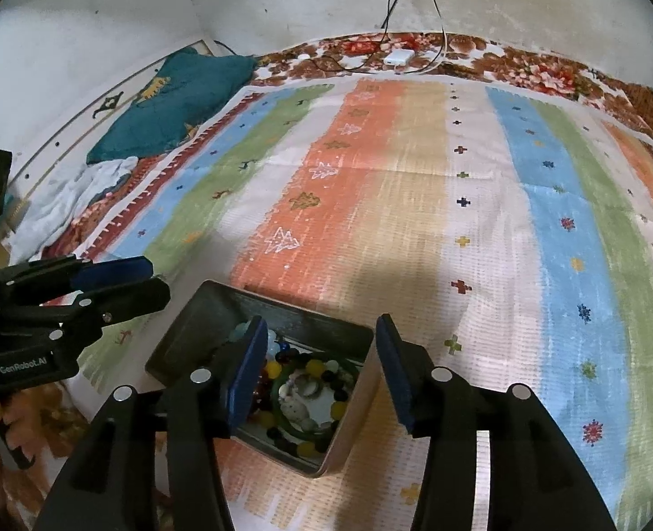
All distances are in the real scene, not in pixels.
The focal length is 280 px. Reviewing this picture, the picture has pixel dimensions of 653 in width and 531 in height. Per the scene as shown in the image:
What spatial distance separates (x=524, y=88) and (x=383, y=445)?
0.81 m

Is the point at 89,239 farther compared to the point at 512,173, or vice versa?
the point at 89,239

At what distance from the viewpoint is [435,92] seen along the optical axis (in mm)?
489

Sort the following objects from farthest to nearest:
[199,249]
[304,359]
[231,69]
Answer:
[231,69] > [199,249] > [304,359]

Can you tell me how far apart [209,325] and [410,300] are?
17.1 centimetres

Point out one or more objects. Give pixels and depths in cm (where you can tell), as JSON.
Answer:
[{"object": "green bangle", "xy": [282, 405]}, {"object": "teal pillow", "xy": [169, 101], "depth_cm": 61.5}, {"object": "open metal tin", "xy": [349, 417], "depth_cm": 12.7}, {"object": "small ring", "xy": [306, 388]}]

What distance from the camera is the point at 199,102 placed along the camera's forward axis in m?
0.64

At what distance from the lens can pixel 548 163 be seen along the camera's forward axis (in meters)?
0.29

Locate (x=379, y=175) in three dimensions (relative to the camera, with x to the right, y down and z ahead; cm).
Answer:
(6.9, -11.7, 34.3)

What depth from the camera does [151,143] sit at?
1.900ft

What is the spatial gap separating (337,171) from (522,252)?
10.10 inches

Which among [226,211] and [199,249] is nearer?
[199,249]

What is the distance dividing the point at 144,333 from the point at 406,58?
3.010ft

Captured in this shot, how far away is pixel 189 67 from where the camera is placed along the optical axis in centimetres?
73.3

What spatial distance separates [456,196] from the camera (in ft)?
0.96

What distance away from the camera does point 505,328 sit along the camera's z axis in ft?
0.62

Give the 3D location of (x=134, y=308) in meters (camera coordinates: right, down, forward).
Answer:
(-0.096, 0.022, 0.112)

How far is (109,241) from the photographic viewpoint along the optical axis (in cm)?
38.8
